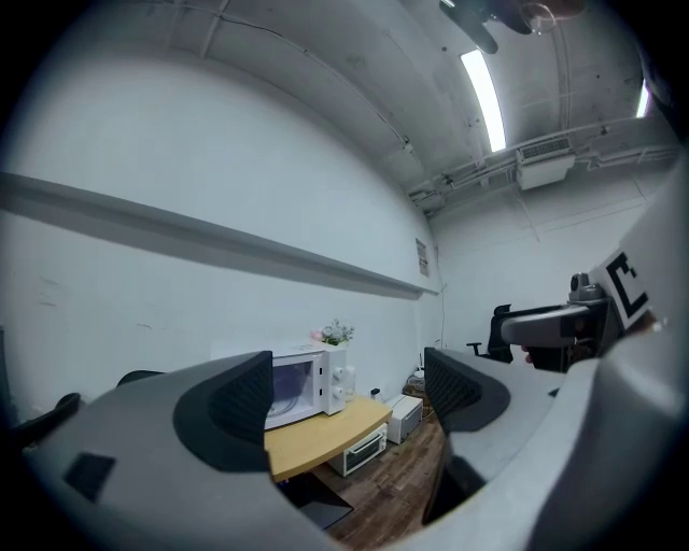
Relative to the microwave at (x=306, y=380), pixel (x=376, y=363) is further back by 3 ft.
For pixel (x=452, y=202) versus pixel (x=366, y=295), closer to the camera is pixel (x=366, y=295).
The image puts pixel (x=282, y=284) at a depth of 3 ft.
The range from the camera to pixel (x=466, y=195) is 8 ft.
